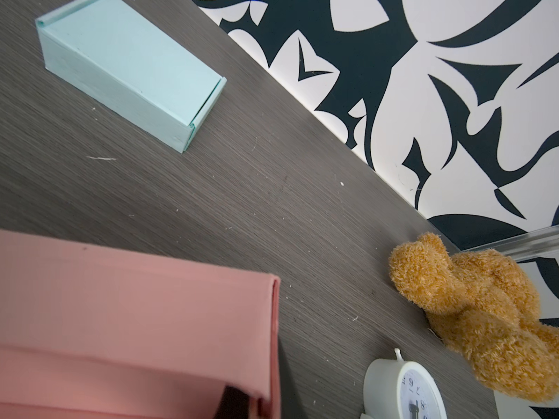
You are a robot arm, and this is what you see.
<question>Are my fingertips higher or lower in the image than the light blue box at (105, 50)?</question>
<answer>Lower.</answer>
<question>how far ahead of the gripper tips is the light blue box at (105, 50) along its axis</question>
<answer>0.211m.</answer>
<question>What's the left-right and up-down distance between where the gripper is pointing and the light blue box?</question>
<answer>Left 0.146m, up 0.117m.</answer>
